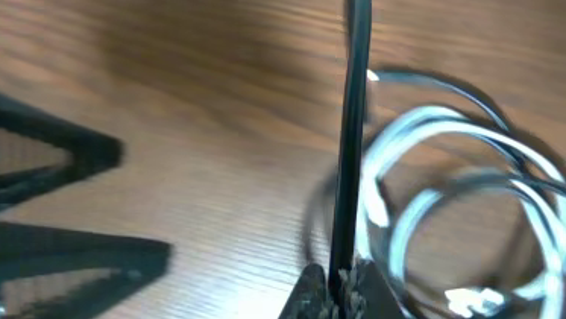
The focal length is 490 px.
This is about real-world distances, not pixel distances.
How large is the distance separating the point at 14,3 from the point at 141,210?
7.59 inches

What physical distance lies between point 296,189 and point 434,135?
0.10m

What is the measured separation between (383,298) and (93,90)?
0.33m

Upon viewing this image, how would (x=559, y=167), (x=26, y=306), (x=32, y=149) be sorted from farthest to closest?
(x=559, y=167) → (x=32, y=149) → (x=26, y=306)

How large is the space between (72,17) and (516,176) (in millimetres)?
333

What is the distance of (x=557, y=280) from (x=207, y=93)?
0.833ft

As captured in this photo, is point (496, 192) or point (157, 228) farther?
point (157, 228)

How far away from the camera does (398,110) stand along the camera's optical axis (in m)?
0.31

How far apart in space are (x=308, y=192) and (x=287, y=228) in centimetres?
2.7

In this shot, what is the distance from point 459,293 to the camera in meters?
0.30

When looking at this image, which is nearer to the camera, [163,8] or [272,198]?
[272,198]

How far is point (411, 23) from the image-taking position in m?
0.31

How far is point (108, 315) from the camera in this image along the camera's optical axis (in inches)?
13.91

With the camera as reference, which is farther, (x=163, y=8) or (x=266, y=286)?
(x=163, y=8)

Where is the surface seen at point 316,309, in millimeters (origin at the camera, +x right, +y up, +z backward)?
(6, -24, -80)

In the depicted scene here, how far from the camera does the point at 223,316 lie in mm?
333

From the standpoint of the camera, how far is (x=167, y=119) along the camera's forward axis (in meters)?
0.35

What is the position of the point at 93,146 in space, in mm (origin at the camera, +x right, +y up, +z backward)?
(-94, 7, -257)

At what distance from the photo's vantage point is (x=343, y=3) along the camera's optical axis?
1.068ft

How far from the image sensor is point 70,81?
0.37m

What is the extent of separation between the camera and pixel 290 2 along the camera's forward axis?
0.34 metres

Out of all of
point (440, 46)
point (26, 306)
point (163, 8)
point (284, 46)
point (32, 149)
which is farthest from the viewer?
point (163, 8)

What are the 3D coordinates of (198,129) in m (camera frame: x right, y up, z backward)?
(-0.057, 0.021, -0.346)
